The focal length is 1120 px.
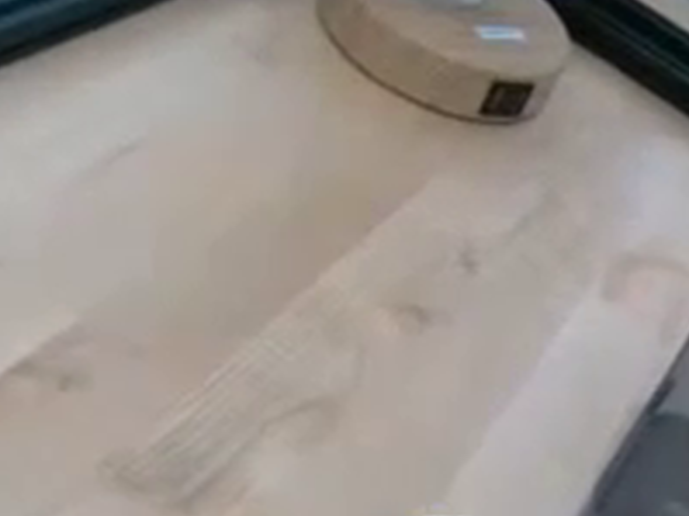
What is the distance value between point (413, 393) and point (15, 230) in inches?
6.17

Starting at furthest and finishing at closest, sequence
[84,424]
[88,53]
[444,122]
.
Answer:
[444,122], [88,53], [84,424]

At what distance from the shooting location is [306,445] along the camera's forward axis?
0.411m

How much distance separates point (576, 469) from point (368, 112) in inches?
9.00

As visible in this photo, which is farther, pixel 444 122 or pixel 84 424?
pixel 444 122

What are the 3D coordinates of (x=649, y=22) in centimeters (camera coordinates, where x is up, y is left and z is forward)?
(16.3, -20.9, 76.2)

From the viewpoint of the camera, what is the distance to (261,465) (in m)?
0.399

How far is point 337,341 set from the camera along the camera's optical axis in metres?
0.457

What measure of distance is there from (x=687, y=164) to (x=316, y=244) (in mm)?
280

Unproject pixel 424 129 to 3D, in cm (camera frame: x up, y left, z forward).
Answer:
(6.6, -4.3, 59.3)

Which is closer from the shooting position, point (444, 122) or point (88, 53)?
point (88, 53)

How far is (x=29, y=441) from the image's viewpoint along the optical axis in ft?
1.246

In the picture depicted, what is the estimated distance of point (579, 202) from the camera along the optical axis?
0.591 m

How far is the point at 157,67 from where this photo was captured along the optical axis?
55.5 centimetres

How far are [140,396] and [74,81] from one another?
0.178m

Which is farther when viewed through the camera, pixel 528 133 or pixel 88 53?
pixel 528 133

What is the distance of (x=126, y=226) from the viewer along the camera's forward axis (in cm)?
46.8

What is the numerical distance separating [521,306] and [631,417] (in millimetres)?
73

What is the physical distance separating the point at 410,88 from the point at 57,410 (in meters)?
0.284

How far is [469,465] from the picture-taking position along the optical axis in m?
0.428

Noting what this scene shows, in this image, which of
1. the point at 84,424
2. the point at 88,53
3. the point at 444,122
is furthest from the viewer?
the point at 444,122

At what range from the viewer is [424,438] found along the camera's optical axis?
432 mm

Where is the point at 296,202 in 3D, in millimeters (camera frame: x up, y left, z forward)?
(23, 19, 514)
